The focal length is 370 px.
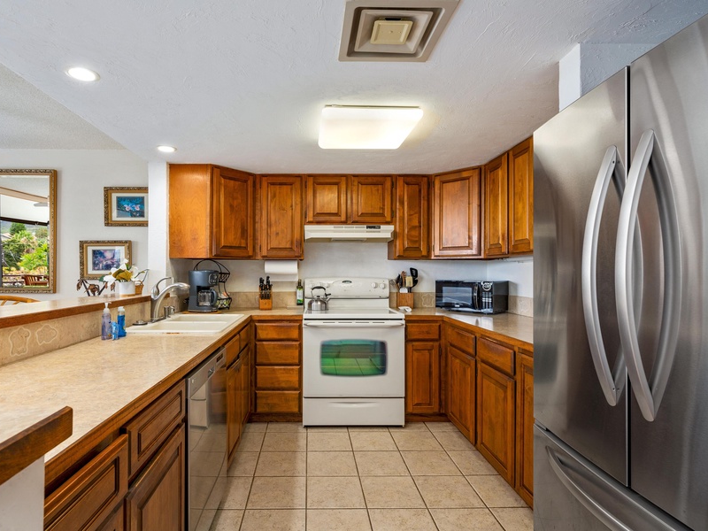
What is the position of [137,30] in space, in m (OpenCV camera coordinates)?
(-0.77, -0.83, 1.29)

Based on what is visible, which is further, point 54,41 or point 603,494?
point 54,41

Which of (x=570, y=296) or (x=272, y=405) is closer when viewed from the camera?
(x=570, y=296)

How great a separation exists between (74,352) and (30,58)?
1.21 meters

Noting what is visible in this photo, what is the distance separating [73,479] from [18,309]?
1.29m

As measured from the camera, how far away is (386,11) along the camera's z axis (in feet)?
3.99

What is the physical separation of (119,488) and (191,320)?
2.02 meters

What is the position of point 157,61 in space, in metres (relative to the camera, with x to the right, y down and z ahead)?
(-0.80, -0.83, 1.49)

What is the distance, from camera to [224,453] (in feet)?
6.47

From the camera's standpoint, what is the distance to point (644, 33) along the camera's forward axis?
140cm

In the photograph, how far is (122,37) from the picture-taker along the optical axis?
1.33 metres

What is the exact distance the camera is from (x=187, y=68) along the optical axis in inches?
60.9

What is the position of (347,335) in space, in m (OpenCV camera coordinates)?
(-0.06, 0.56, 2.95)

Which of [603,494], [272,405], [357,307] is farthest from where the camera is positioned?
[357,307]

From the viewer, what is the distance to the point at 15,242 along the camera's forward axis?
353cm

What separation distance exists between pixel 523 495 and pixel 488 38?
84.0 inches

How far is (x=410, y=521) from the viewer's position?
186 centimetres

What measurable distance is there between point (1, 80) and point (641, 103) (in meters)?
3.39

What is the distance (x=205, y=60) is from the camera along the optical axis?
58.4 inches

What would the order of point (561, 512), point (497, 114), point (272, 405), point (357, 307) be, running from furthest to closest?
point (357, 307) > point (272, 405) > point (497, 114) > point (561, 512)

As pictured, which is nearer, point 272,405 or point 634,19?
point 634,19

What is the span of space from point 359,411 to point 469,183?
2.05 metres

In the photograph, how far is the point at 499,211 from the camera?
276cm
